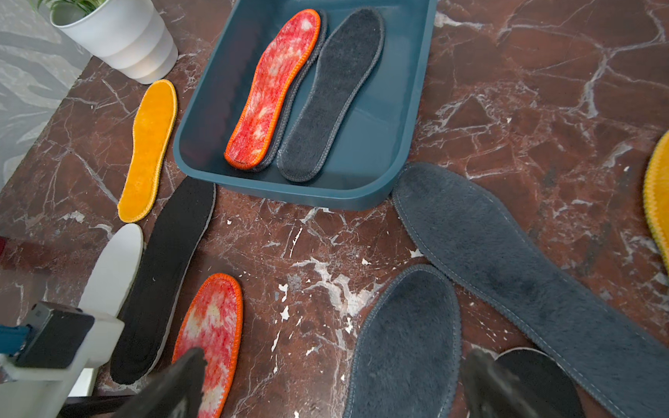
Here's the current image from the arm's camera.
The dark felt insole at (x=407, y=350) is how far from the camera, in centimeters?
approx. 21.8 centimeters

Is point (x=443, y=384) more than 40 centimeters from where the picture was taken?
no

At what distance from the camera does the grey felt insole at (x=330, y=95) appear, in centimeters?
approx. 32.4 centimeters

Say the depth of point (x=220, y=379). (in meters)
approx. 0.245 meters

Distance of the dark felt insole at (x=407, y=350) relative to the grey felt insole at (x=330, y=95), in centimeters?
approx. 27.3 centimeters

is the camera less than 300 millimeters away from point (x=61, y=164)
no

